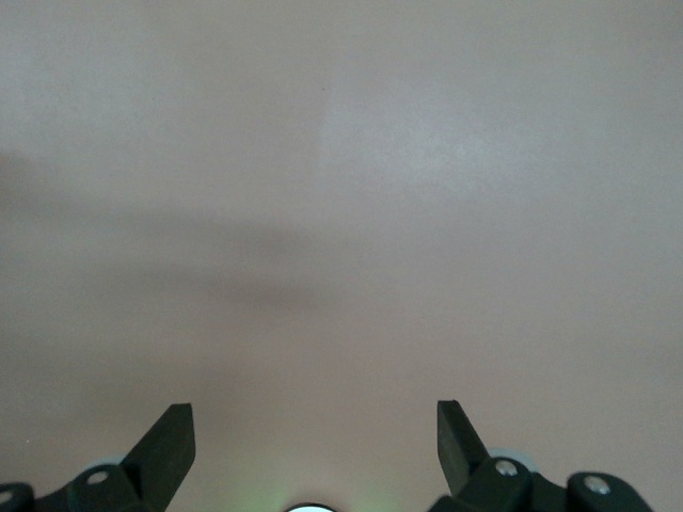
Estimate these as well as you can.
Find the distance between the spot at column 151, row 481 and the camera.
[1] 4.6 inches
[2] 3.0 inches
[1]
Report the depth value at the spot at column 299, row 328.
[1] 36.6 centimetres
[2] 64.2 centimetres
[2]
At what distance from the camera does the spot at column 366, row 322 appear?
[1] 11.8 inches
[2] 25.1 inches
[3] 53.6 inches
[2]
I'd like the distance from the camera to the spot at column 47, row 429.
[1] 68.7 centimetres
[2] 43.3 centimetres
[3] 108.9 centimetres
[1]
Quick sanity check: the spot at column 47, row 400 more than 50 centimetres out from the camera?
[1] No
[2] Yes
[2]
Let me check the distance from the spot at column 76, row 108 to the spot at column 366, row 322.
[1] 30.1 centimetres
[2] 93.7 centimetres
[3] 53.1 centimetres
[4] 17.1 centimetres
[3]
